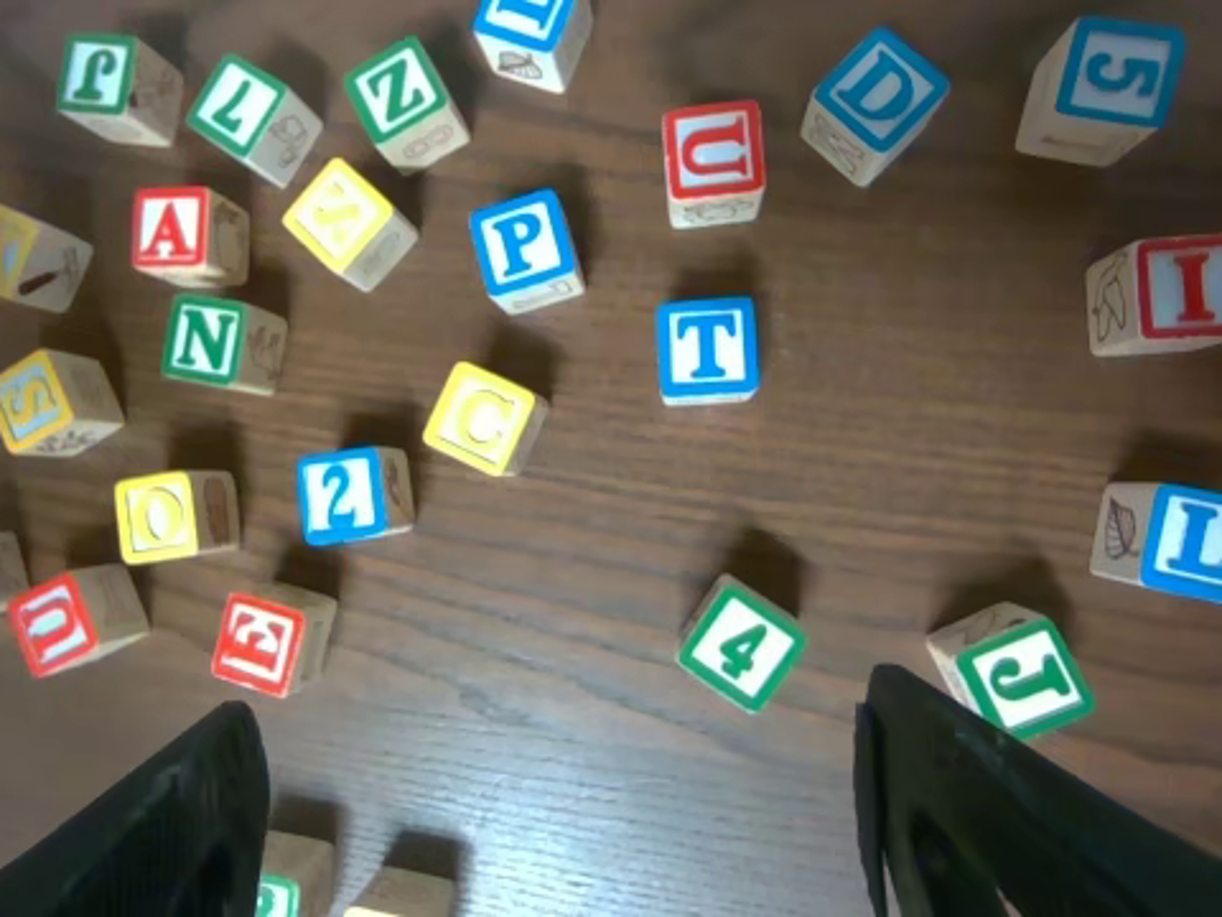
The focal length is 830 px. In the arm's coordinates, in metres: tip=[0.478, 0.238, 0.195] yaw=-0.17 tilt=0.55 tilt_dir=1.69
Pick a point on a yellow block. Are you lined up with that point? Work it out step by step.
Yellow block: at (339, 212)
Where the gripper would land: (640, 608)
Error right in the image ≈ -0.099 m
Error up in the image ≈ 0.134 m
Image right, in the arm's axes = (cos(yaw), sin(yaw)) = (cos(-0.17), sin(-0.17)) = (0.986, -0.169)
Image up, in the arm's axes = (-sin(yaw), cos(yaw)) = (0.169, 0.986)
Move = error right * image right + error up * image up = -0.099 * (0.986, -0.169) + 0.134 * (0.169, 0.986) = (-0.075, 0.149) m
Goal = tip + move = (0.478, 0.238) + (-0.075, 0.149) = (0.403, 0.387) m
Length of the move = sqrt((-0.075)^2 + 0.149^2) = 0.167 m
Lined up (within 0.02 m)? 0.167 >= 0.02, so no
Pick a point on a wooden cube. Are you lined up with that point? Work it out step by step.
Wooden cube: at (52, 398)
Where the gripper would land: (640, 608)
Error right in the image ≈ -0.210 m
Error up in the image ≈ 0.073 m
Image right, in the arm's axes = (cos(yaw), sin(yaw)) = (cos(-0.17), sin(-0.17)) = (0.986, -0.169)
Image up, in the arm's axes = (-sin(yaw), cos(yaw)) = (0.169, 0.986)
Move = error right * image right + error up * image up = -0.210 * (0.986, -0.169) + 0.073 * (0.169, 0.986) = (-0.195, 0.107) m
Goal = tip + move = (0.478, 0.238) + (-0.195, 0.107) = (0.283, 0.345) m
Length of the move = sqrt((-0.195)^2 + 0.107^2) = 0.222 m
Lined up (within 0.02 m)? 0.222 >= 0.02, so no
